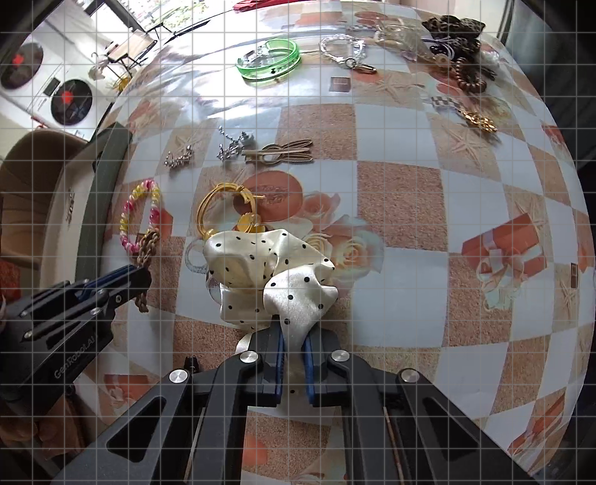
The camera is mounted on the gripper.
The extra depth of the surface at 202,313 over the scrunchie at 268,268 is 4.2cm.
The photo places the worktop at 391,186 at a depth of 14.6cm.
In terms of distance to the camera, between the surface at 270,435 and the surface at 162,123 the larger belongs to the surface at 162,123.
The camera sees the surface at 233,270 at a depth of 11.3cm.
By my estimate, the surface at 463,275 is 12.4cm from the camera.
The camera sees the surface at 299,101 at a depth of 17.7cm.
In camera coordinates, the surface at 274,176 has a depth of 16.7cm.
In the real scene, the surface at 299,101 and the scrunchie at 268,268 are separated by 16.1cm, point to point.
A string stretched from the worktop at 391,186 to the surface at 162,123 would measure 27.0cm.
